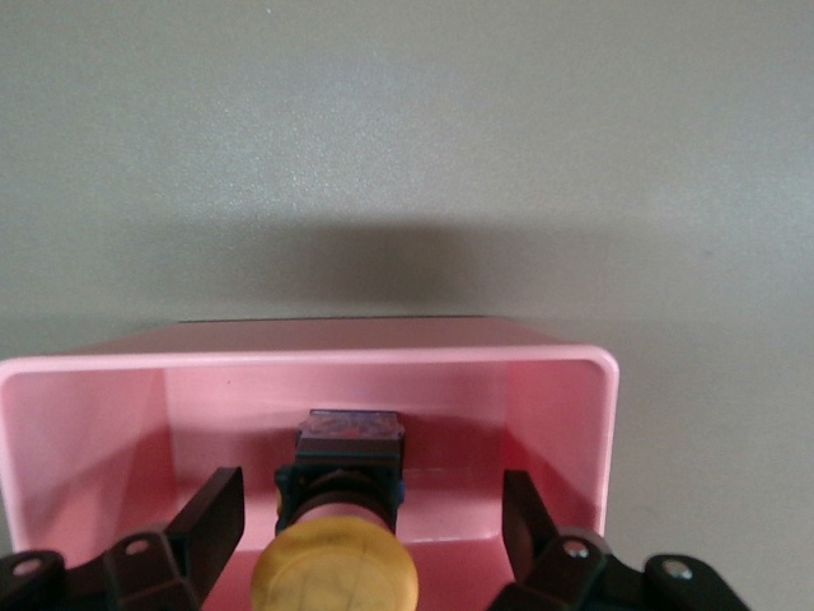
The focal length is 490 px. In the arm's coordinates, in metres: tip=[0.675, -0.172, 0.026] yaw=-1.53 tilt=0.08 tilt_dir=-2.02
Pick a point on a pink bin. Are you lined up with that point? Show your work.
Pink bin: pixel (307, 358)
Spot straight below the gripper: (376, 450)
Offset right in the image ≈ -0.016 m
Offset up in the image ≈ 0.056 m
Image right, in the arm's axes = (cos(yaw), sin(yaw)) = (cos(-1.53), sin(-1.53)) = (0.041, -0.999)
Image up, in the arm's axes = (-sin(yaw), cos(yaw)) = (0.999, 0.041)
Move = offset right × image right + offset up × image up = -0.016 × (0.041, -0.999) + 0.056 × (0.999, 0.041) = (0.055, 0.018) m
New position = tip + move = (0.675, -0.172) + (0.055, 0.018) = (0.730, -0.154) m
Distance to move = √(0.055² + 0.018²) = 0.058 m
Lined up (within 0.02 m)? 0.058 ≥ 0.02, so no
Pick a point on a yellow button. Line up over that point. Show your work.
Yellow button: pixel (333, 574)
Spot straight below the gripper: (376, 450)
Offset right in the image ≈ -0.011 m
Offset up in the image ≈ 0.011 m (as if seen from straight overhead; perspective puts the point's pixel below the landing spot)
Image right, in the arm's axes = (cos(yaw), sin(yaw)) = (cos(-1.53), sin(-1.53)) = (0.041, -0.999)
Image up, in the arm's axes = (-sin(yaw), cos(yaw)) = (0.999, 0.041)
Move = offset right × image right + offset up × image up = -0.011 × (0.041, -0.999) + 0.011 × (0.999, 0.041) = (0.011, 0.011) m
New position = tip + move = (0.675, -0.172) + (0.011, 0.011) = (0.686, -0.161) m
Distance to move = √(0.011² + 0.011²) = 0.016 m
Lined up already (within 0.02 m)? 0.016 < 0.02, so yes
